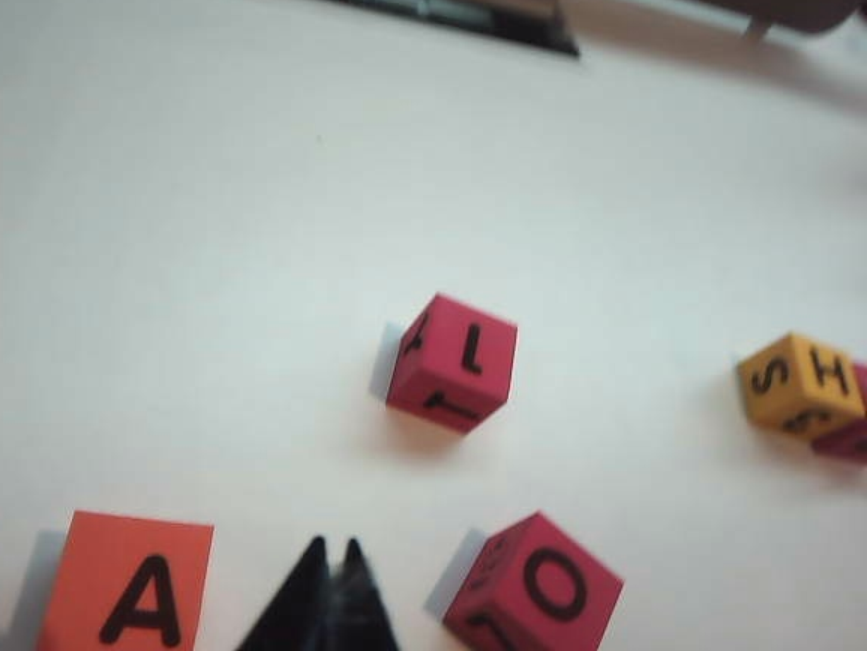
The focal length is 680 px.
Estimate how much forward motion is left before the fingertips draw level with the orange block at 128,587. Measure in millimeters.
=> 95mm more.
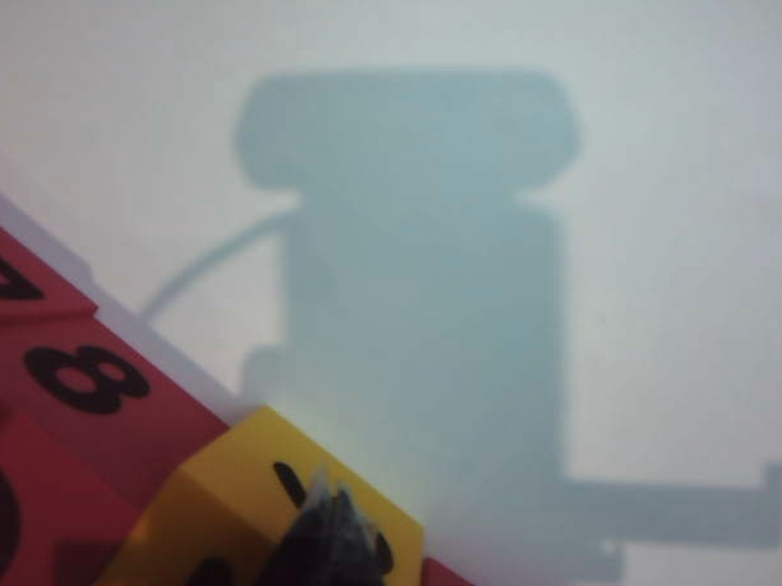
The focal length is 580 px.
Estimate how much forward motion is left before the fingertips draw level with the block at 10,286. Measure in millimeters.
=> 43mm more.
